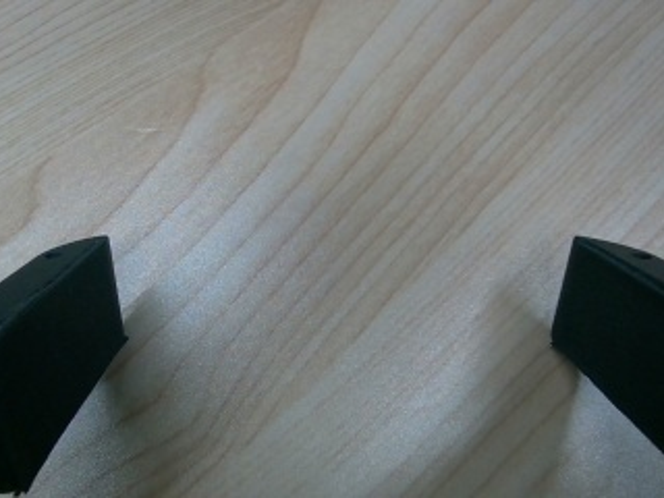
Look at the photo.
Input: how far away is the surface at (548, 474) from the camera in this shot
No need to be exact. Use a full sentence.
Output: From the lens, the surface at (548, 474) is about 89 millimeters away.
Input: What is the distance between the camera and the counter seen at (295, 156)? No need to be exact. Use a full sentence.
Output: The picture puts the counter seen at (295, 156) at a depth of 115 millimeters.
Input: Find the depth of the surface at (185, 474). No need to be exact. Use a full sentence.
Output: From the lens, the surface at (185, 474) is about 84 millimeters away.
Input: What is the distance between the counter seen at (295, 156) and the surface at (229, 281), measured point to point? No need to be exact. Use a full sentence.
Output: distance from the counter seen at (295, 156) to the surface at (229, 281) is roughly 37 millimeters
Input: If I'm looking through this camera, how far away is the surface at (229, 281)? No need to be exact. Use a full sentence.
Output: In this image, the depth of the surface at (229, 281) is roughly 101 millimeters.
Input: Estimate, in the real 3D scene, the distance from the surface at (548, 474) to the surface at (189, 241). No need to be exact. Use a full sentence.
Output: The Euclidean distance from the surface at (548, 474) to the surface at (189, 241) measures 89 millimeters.
